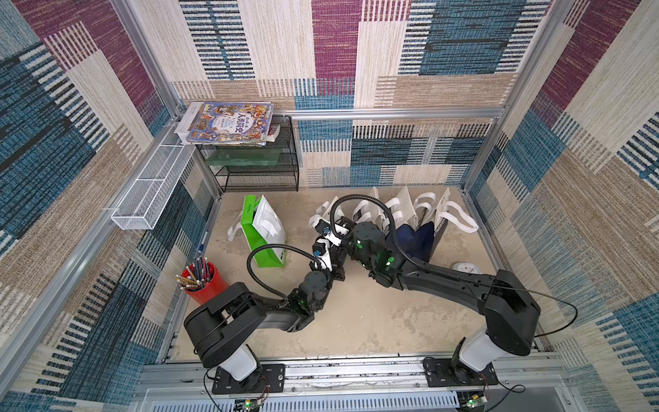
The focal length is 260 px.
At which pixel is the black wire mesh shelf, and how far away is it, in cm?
(274, 165), 96.3 cm
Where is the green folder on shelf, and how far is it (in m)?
(233, 157), 1.000 m
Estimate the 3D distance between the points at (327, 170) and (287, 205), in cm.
24.4
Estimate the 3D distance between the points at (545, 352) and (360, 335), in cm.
59.5
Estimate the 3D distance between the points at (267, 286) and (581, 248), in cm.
84.7
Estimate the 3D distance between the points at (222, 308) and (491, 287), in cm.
49.0
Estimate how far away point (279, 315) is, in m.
0.56
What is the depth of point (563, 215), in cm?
75.1
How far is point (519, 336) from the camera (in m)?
0.43
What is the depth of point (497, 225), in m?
1.06
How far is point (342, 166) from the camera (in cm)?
118.4
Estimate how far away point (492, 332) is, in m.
0.47
